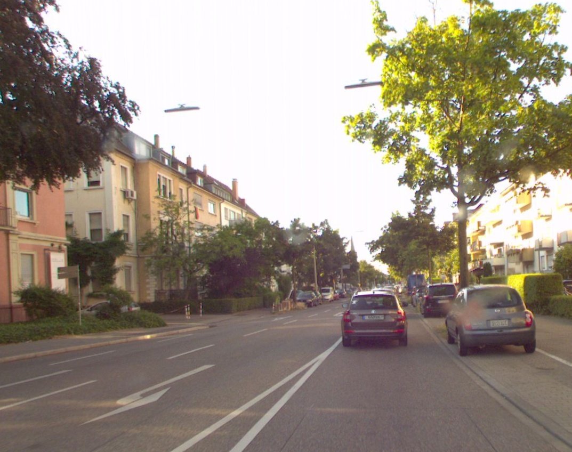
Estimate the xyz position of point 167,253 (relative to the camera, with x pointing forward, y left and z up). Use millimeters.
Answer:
(41251, 8898, -2264)

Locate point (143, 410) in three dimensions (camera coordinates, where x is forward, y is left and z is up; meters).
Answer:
(6.83, 1.85, -2.41)

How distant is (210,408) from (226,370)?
11.0ft

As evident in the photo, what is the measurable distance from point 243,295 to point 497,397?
38194 mm

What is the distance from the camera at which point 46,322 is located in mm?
23807

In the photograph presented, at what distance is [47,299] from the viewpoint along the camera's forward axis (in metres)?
24.6

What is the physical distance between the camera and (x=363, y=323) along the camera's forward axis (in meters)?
12.4

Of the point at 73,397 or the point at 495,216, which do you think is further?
the point at 495,216

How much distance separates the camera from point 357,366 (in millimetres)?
9859

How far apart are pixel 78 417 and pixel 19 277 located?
24.3 meters

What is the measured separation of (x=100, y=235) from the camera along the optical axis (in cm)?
3877

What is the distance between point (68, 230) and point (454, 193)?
3033 cm

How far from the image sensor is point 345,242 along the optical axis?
76.8 meters

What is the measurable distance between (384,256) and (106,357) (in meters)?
52.9

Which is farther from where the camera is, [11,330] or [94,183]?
[94,183]

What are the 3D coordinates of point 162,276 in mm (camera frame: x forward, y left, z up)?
(42376, 9568, -4163)

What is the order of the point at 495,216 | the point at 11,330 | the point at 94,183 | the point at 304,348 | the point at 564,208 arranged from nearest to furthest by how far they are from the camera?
the point at 304,348 < the point at 11,330 < the point at 564,208 < the point at 94,183 < the point at 495,216

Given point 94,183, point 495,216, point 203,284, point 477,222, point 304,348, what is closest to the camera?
point 304,348

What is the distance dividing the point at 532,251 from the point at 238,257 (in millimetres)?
28053

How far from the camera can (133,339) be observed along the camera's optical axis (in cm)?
2120

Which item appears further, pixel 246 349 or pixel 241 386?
pixel 246 349

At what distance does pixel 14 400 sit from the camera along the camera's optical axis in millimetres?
8309

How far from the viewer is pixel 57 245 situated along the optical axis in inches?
1251
